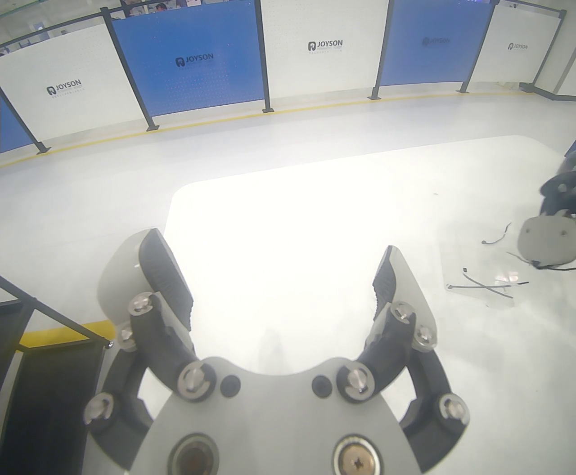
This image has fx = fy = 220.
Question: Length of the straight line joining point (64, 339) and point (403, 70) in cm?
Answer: 420.0 cm

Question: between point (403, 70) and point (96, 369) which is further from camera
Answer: point (403, 70)

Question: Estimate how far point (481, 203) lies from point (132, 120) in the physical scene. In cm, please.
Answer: 353.2 cm

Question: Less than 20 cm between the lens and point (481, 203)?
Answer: nope

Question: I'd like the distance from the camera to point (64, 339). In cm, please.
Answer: 107.4 cm

